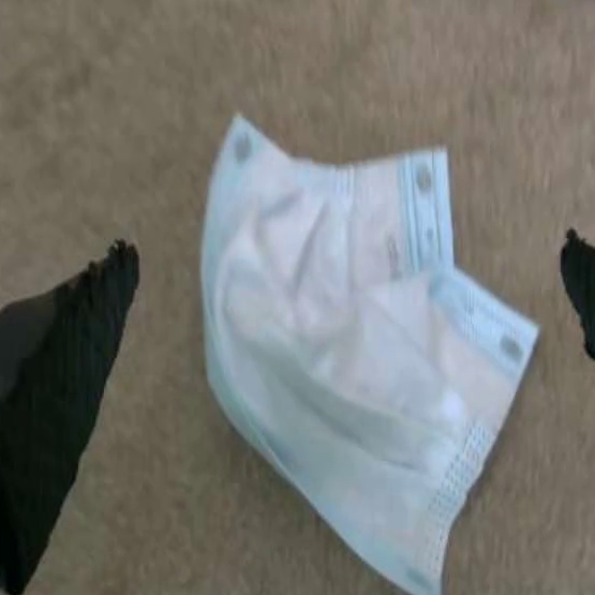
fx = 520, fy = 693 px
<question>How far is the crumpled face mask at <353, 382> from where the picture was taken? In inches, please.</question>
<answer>It's about 7.0 in away.</answer>
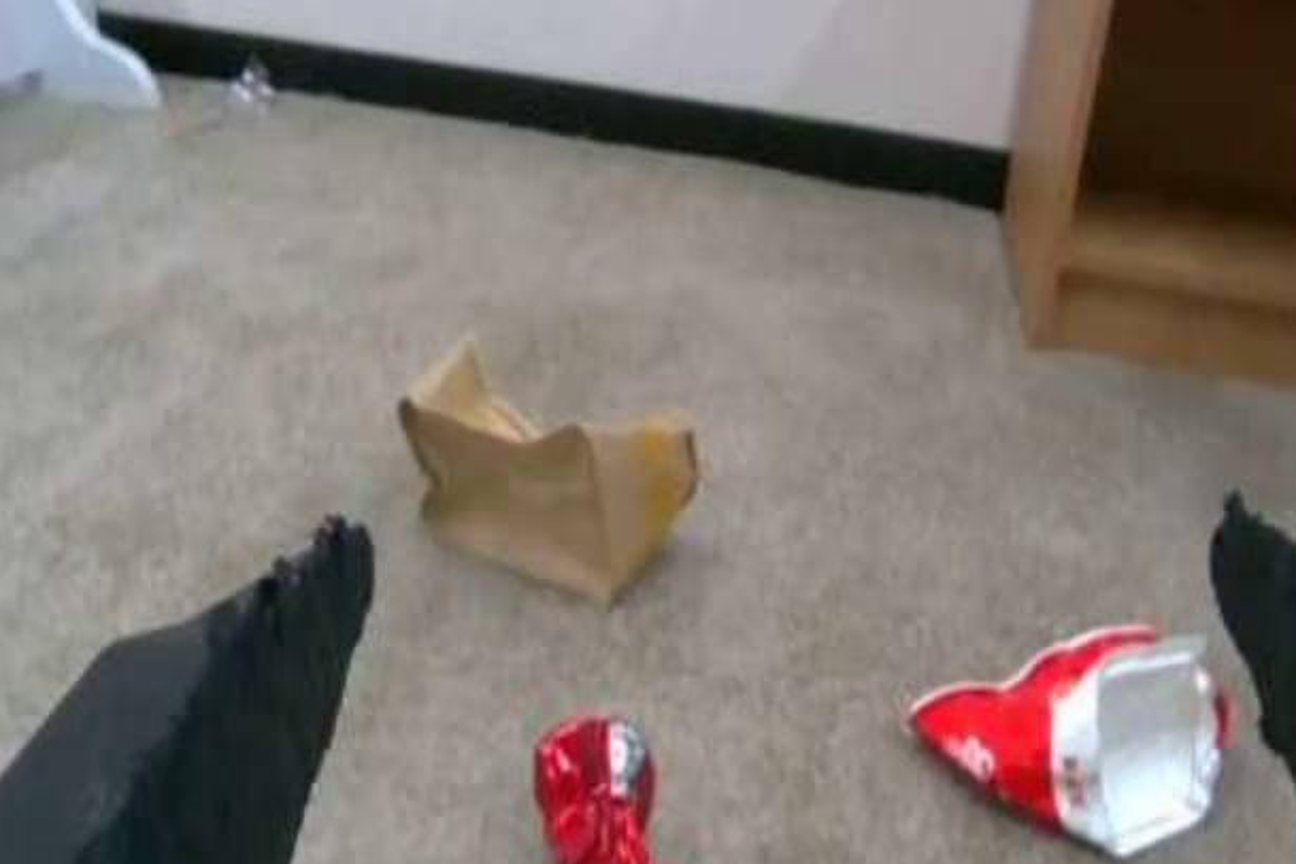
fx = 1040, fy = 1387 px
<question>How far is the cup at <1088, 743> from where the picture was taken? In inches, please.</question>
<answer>It's about 19.7 in away.</answer>
